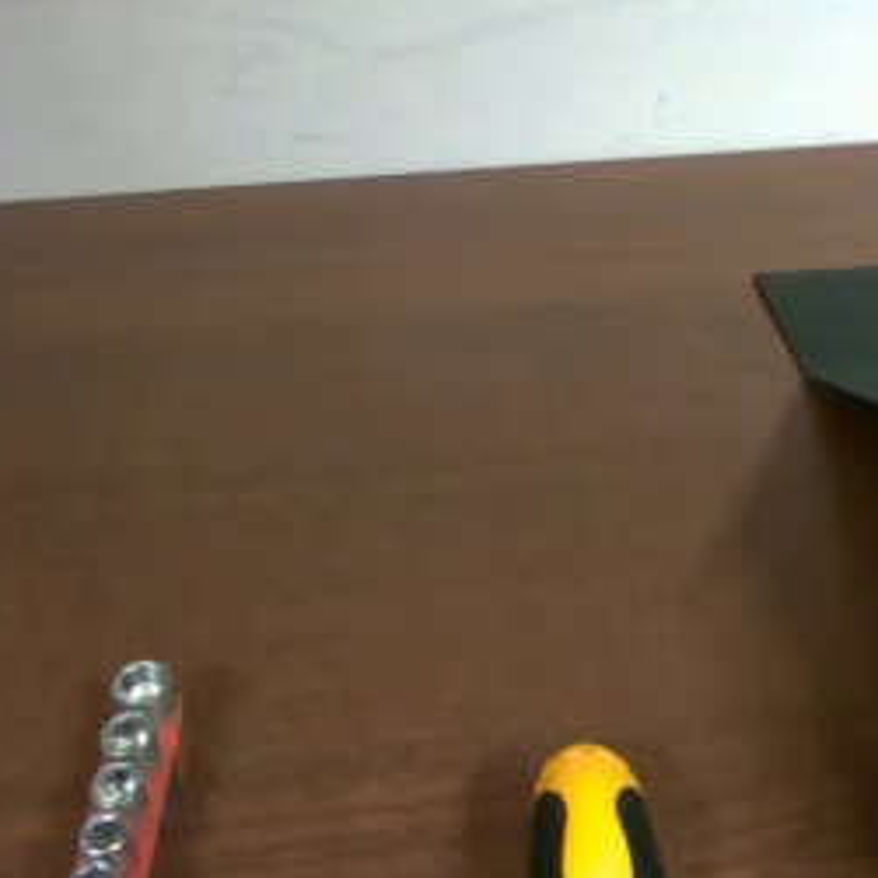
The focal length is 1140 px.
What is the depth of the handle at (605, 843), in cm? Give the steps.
Real size ≈ 2.6 cm
Edge pixels: (533, 843), (655, 843)
Size in the image = 655 - 533 = 122 px
Depth = focal length * real size / size in the image = 1140 * 2.6 / 122 = 24.3 cm
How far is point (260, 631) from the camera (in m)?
0.332
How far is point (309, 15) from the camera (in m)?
0.565
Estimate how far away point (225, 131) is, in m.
0.588
